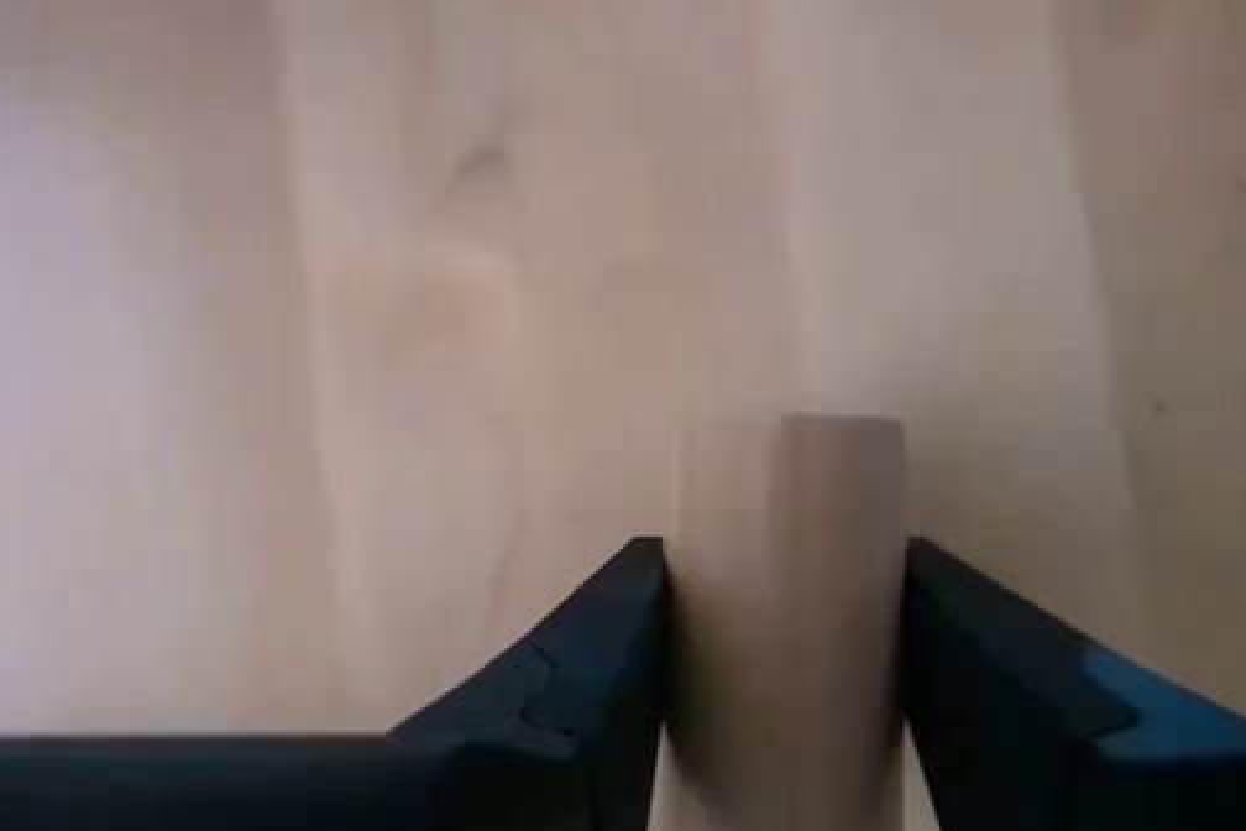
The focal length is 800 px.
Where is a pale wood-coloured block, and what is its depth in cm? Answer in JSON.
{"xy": [789, 614], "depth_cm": 8.5}
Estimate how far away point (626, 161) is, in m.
0.140
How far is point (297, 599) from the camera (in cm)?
15.6
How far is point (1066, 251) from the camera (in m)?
0.123
